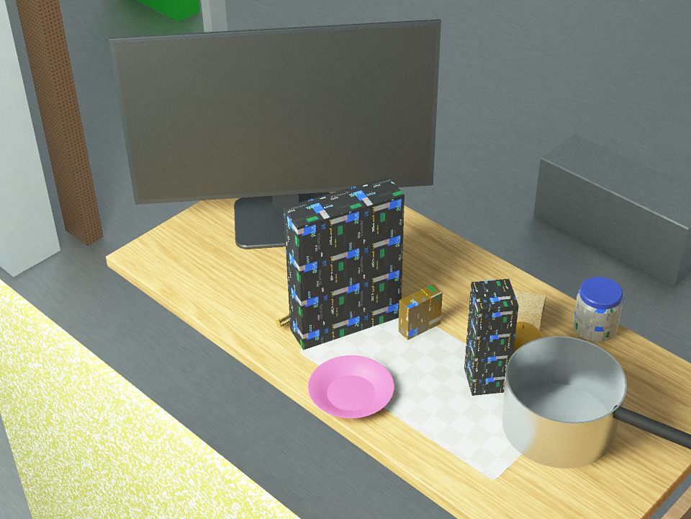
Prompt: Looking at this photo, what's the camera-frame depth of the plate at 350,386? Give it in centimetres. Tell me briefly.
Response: 204 cm, roughly.

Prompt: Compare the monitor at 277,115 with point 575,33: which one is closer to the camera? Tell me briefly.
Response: The monitor at 277,115 is nearer the lens.

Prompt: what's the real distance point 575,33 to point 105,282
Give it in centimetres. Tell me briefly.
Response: Around 232 cm.

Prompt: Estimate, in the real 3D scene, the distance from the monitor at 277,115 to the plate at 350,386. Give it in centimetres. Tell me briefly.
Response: Around 56 cm, point to point.

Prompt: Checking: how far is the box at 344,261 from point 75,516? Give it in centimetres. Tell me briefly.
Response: About 80 cm apart.

